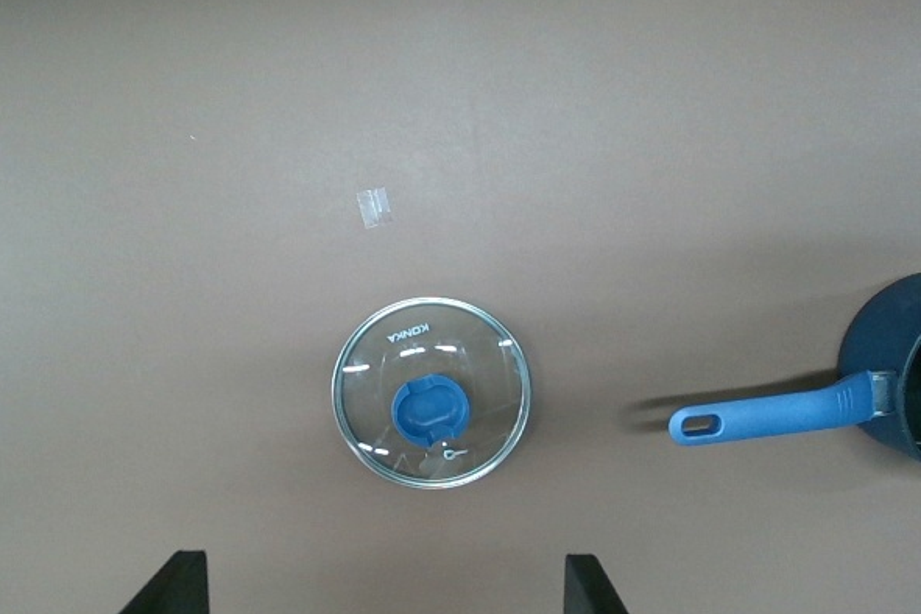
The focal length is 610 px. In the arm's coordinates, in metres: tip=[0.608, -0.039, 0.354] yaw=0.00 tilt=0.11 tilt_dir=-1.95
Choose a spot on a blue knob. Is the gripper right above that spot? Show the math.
Blue knob: at (430, 407)
Where the gripper would land: (432, 329)
Error right in the image ≈ -0.001 m
Error up in the image ≈ -0.053 m
Image right, in the arm's axes = (cos(yaw), sin(yaw)) = (cos(0.00), sin(0.00)) = (1.000, 0.000)
Image up, in the arm's axes = (-sin(yaw), cos(yaw)) = (0.000, 1.000)
Move = error right * image right + error up * image up = -0.001 * (1.000, 0.000) + (-0.053) * (0.000, 1.000) = (-0.001, -0.053) m
Target = tip + move = (0.608, -0.039) + (-0.001, -0.053) = (0.607, -0.092) m
Length of the move = sqrt((-0.001)^2 + (-0.053)^2) = 0.053 m
Lined up (within 0.02 m)? 0.053 >= 0.02, so no
